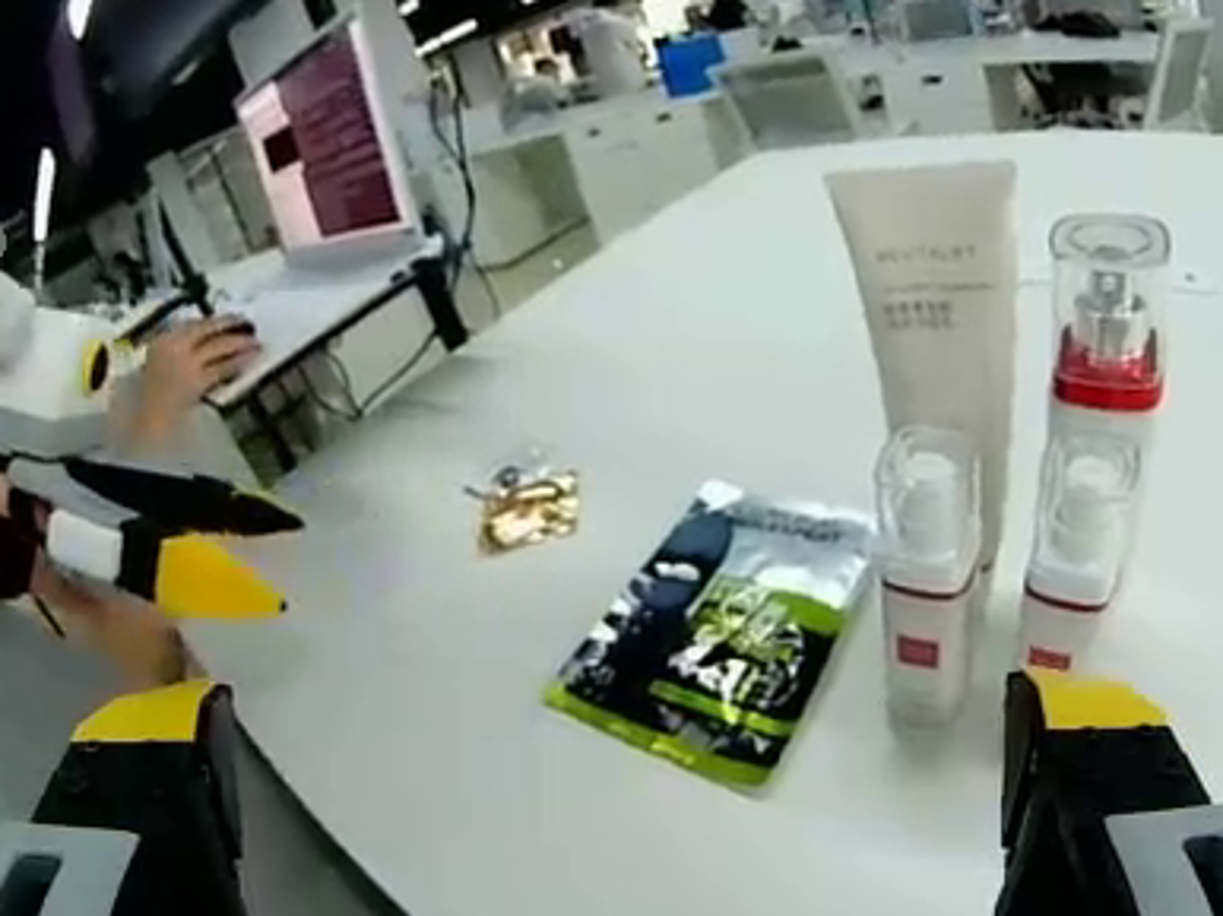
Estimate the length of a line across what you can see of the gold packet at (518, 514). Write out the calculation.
Physical size: about 6.5 cm
Opposite edges: (484, 523), (579, 499)
Size in pixels = sqrt((579 - 484)^2 + (523 - 499)^2) = 98 px
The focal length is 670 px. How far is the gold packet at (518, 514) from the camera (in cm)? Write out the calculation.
Distance = focal length * physical size / size in pixels = 670 * 6.5 / 98 = 44.4 cm
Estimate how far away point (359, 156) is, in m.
0.60
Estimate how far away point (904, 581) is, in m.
0.18
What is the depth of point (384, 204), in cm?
61.2
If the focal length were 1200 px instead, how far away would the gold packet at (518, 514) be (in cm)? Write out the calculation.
Distance = focal length * physical size / size in pixels = 1200 * 6.5 / 98 = 79.6 cm
